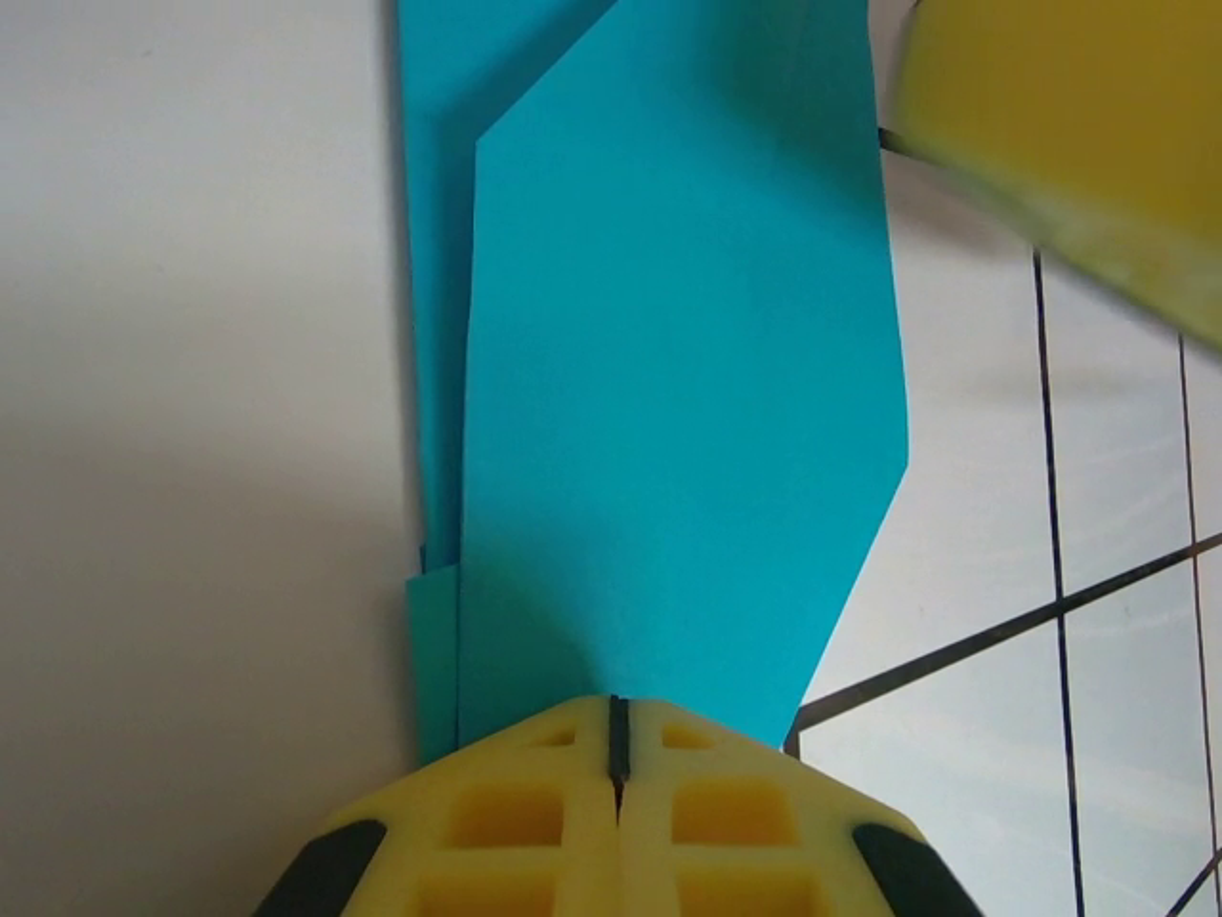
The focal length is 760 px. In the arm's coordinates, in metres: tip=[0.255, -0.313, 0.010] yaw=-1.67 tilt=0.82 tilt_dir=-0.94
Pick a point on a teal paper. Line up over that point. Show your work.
Teal paper: pixel (684, 453)
Going straight down, the gripper lands at: (595, 729)
Error right in the image: about 0.013 m
Error up in the image: about 0.037 m
Image right, in the arm's axes = (cos(yaw), sin(yaw)) = (cos(-1.67), sin(-1.67)) = (-0.099, -0.995)
Image up, in the arm's axes = (-sin(yaw), cos(yaw)) = (0.995, -0.099)
Move = error right * image right + error up * image up = 0.013 * (-0.099, -0.995) + 0.037 * (0.995, -0.099) = (0.036, -0.017) m
Goal = tip + move = (0.255, -0.313) + (0.036, -0.017) = (0.291, -0.330) m
Length of the move = sqrt(0.036^2 + (-0.017)^2) = 0.040 m
Lined up already (within 0.02 m)? 0.040 >= 0.02, so no
